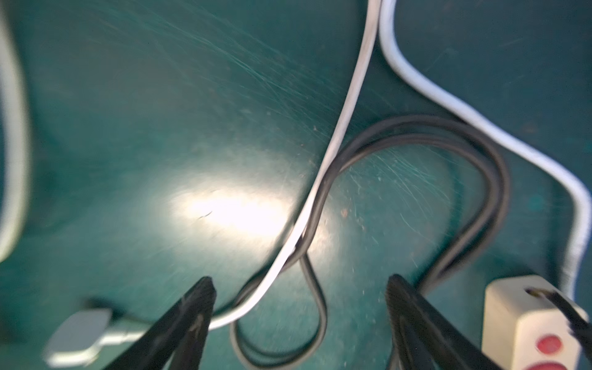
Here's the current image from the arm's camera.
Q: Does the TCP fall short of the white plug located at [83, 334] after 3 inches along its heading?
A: no
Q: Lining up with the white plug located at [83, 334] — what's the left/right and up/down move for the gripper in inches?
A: left: 7.3 and down: 4.3
